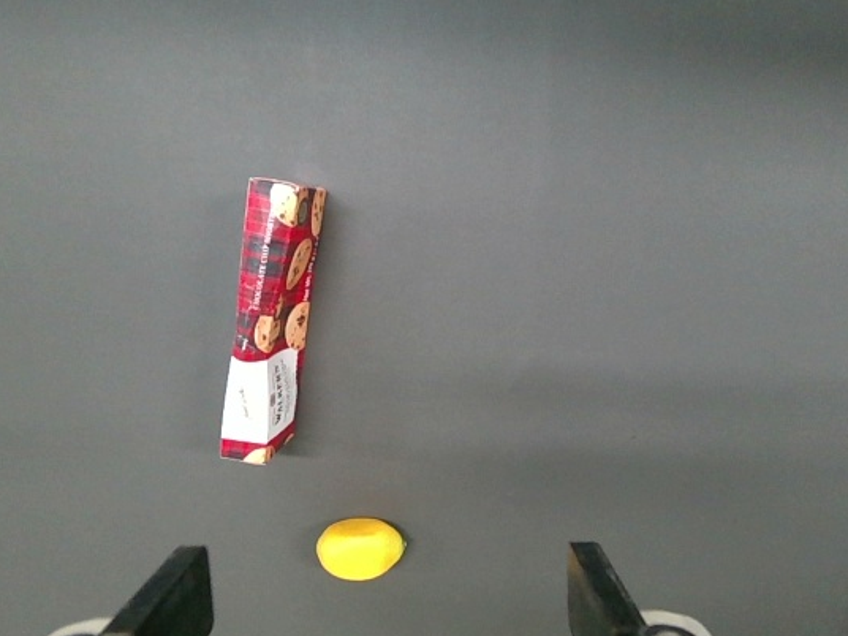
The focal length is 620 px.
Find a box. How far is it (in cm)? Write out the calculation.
Position in the image: (283, 219)
Opposite edges: (250, 462), (288, 182)
Apparent size = sqrt((288 - 250)^2 + (462 - 182)^2) = 283 px
Actual size: about 22.6 cm
Depth = focal length * actual size / apparent size = 620 * 22.6 / 283 = 49.5 cm
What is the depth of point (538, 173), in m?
0.536
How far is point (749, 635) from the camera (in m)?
0.652
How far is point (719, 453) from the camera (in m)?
0.594
